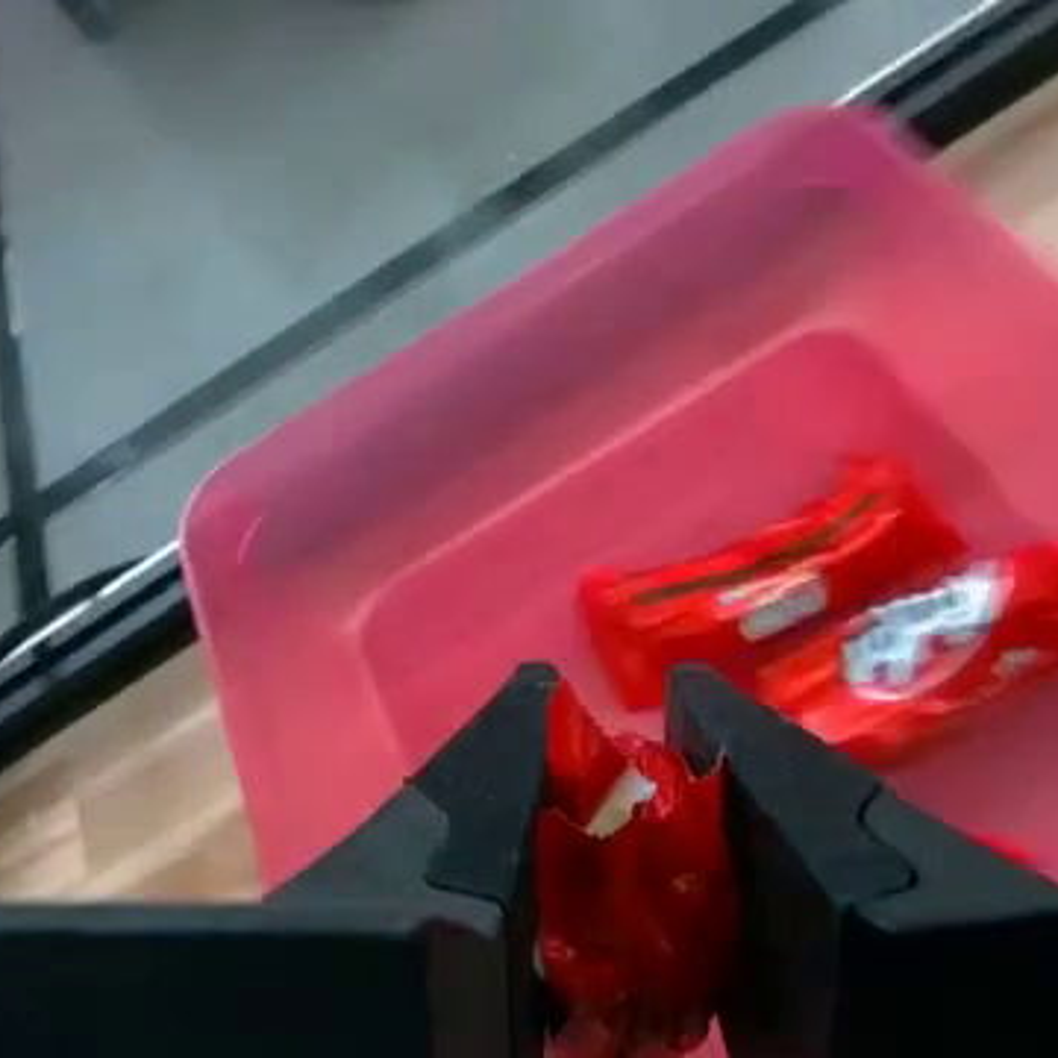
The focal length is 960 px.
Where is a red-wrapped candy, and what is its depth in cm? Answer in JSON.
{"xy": [718, 606], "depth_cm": 21.7}
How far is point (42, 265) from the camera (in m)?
2.022
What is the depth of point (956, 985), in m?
0.047
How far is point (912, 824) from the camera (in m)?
0.068
